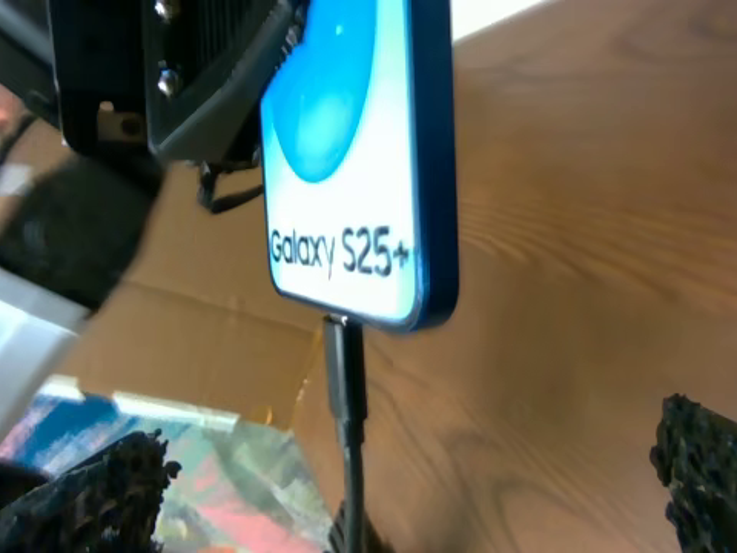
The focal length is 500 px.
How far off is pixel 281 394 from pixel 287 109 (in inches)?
38.19

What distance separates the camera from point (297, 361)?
102.5cm

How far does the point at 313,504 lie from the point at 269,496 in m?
0.104

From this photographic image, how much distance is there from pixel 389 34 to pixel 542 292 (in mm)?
453

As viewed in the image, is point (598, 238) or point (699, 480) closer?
point (699, 480)

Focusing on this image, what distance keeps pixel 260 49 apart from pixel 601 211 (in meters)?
0.420

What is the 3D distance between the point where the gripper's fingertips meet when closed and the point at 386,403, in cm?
62.7

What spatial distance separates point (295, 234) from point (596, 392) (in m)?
0.367

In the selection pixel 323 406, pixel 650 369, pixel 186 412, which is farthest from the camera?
pixel 186 412

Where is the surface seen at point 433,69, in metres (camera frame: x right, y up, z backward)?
(0.010, 0.031, -0.074)

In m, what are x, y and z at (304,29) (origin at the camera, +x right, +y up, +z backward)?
(-0.014, 0.054, -0.109)

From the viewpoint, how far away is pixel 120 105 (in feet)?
0.559

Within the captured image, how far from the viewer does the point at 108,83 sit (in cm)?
16.0

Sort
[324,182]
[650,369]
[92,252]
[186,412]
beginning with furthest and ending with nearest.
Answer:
1. [186,412]
2. [650,369]
3. [92,252]
4. [324,182]

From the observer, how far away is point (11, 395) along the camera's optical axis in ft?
0.848

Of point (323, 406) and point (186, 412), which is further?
point (186, 412)

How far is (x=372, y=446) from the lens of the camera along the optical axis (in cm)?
69.9

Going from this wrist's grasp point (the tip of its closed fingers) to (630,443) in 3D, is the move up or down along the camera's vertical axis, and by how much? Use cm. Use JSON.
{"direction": "down", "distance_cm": 9.0}

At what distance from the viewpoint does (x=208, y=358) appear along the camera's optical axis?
96.8 centimetres

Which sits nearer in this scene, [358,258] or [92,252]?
[358,258]

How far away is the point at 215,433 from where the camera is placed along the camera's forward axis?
102.0cm

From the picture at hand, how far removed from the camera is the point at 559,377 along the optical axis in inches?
17.40

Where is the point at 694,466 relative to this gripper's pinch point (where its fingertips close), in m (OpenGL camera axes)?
(0.051, 0.003, 0.015)

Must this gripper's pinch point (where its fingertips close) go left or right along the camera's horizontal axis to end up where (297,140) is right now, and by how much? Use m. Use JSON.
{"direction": "left", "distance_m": 0.020}

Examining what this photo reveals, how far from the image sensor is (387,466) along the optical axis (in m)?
0.651

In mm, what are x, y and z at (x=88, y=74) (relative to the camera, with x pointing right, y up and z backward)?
(-89, 64, -160)

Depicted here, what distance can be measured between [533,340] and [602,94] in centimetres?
26.3
